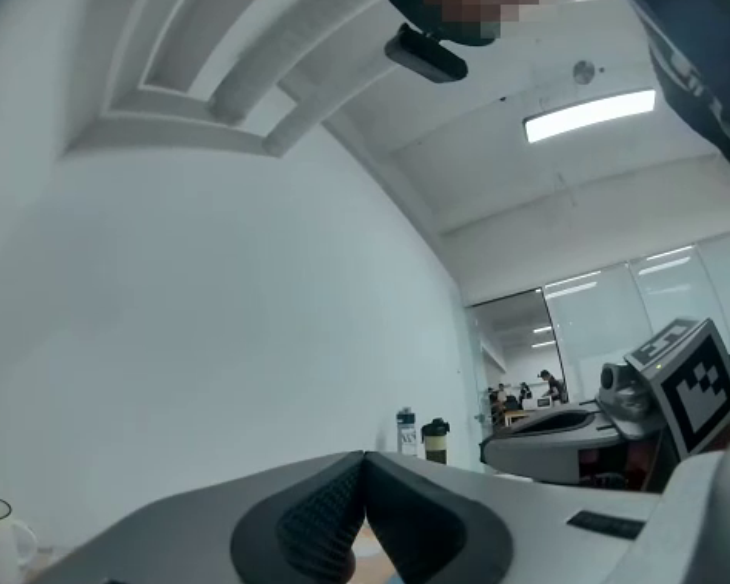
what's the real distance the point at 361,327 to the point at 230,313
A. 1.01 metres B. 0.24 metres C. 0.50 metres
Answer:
C
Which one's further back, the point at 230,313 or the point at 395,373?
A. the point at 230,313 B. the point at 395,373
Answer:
B
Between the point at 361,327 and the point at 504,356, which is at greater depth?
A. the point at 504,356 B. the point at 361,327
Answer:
A
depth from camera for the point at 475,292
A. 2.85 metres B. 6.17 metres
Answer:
A
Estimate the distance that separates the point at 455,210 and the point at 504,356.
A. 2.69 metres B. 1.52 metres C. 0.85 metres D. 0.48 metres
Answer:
A
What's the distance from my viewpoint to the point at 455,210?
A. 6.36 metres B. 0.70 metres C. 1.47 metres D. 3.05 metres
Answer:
D
